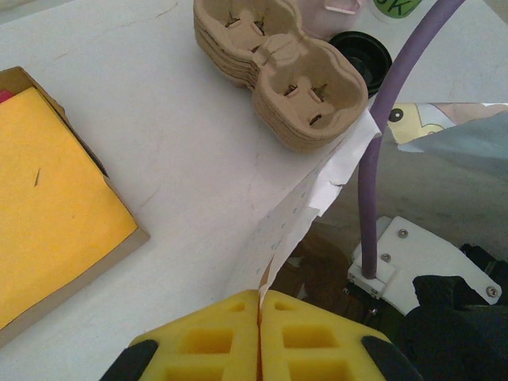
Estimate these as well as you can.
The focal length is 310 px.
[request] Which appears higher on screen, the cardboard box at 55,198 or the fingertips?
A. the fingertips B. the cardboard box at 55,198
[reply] B
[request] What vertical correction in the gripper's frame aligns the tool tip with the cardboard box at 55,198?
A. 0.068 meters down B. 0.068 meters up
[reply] A
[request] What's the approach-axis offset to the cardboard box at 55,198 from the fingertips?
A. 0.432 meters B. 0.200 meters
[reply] B
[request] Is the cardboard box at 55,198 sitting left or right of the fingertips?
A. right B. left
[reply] B
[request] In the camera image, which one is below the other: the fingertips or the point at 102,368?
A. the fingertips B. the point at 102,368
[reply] B
